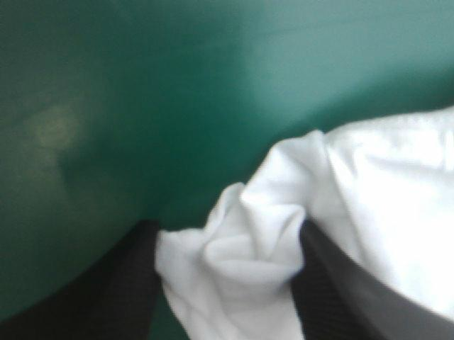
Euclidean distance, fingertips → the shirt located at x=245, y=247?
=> 0.7 centimeters
